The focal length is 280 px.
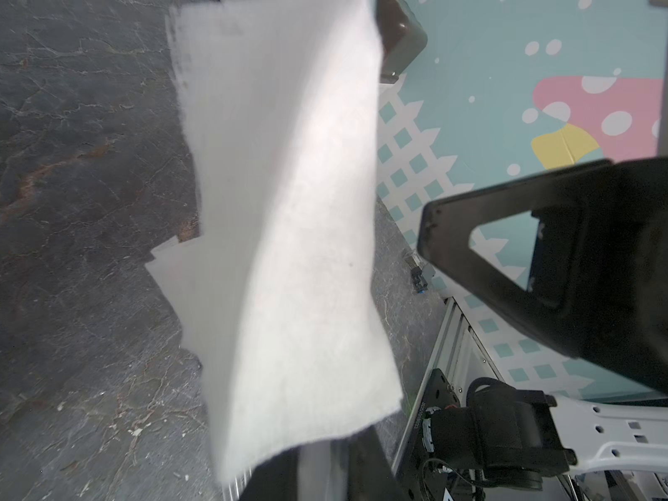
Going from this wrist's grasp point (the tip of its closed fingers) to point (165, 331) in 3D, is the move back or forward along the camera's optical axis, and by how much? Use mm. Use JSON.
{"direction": "forward", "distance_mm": 128}

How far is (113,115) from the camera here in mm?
262

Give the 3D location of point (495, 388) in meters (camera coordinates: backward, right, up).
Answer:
(-0.350, 0.192, -0.153)

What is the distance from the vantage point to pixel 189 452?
0.206m

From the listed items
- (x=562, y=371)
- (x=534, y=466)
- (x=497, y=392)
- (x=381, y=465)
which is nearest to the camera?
(x=381, y=465)

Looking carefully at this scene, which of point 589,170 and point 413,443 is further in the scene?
point 413,443

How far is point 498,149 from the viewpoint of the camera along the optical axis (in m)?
0.517

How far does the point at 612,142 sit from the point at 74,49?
0.705 m

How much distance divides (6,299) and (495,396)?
0.451 meters

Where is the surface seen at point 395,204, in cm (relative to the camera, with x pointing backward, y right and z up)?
(-64.4, 13.7, 9.9)

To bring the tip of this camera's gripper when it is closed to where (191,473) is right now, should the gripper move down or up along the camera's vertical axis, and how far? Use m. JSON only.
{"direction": "down", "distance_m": 0.104}

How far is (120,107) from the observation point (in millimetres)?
271

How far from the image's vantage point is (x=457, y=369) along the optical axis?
1.754 ft

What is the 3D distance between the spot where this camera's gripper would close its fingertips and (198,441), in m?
0.176

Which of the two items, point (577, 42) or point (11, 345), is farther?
point (577, 42)

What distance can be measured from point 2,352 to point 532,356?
30.50 inches

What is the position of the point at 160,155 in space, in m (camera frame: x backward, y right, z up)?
(-0.282, -0.183, 0.094)

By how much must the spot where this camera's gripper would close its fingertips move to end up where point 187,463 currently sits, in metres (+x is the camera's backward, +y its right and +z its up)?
(-0.106, -0.103, -0.097)

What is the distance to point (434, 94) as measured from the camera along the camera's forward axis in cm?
53.7

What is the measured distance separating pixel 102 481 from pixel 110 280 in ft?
0.407

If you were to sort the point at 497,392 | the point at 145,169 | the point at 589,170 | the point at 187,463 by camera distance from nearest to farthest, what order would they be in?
the point at 589,170 < the point at 187,463 < the point at 145,169 < the point at 497,392

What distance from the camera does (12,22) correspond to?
22.9cm

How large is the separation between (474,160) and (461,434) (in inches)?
16.82

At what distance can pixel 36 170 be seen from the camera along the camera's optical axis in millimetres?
202

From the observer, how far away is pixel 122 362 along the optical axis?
0.197 m

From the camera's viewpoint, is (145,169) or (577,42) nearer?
(145,169)

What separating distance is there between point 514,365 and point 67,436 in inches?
29.10
